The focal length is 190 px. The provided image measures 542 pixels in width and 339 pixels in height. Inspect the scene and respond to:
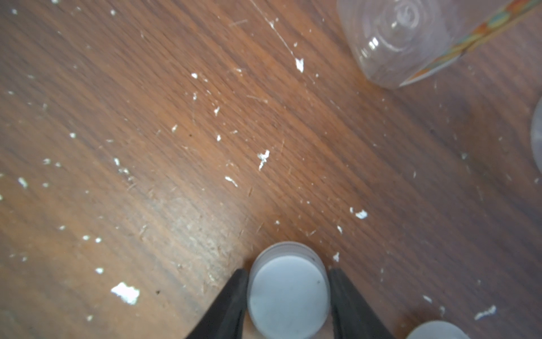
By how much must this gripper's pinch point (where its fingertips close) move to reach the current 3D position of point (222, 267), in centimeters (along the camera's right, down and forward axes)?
(-3.1, -0.4, 0.2)

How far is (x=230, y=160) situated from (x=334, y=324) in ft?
0.29

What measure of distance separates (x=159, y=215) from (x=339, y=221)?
0.09m

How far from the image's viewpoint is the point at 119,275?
0.10 meters

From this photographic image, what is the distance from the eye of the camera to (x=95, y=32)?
0.10 metres

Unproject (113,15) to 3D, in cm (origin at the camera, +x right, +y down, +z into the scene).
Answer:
(-8.8, -7.6, 9.9)

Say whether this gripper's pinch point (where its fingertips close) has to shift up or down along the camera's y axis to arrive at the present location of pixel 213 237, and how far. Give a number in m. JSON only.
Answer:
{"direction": "up", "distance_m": 0.019}

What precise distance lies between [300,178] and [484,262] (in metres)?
0.11

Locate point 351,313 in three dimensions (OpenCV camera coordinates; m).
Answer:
(0.025, 0.047, 0.067)

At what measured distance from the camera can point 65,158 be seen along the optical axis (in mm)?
96

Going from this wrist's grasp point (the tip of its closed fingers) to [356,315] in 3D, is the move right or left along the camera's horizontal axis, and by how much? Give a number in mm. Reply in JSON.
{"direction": "right", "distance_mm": 25}

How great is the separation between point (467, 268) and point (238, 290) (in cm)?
12.3

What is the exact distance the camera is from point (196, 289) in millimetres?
96

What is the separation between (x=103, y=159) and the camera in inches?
3.82

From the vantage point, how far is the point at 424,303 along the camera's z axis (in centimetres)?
10.2

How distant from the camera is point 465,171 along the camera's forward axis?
107 mm

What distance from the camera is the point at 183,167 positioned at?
99mm

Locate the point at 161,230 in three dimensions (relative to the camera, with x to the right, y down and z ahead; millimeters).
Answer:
(-61, 29, 97)

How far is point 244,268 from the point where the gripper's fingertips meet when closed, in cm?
2.0

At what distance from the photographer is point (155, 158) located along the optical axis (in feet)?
0.32

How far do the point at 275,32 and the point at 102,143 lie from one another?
10.6 cm

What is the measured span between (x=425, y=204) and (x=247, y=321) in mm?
111
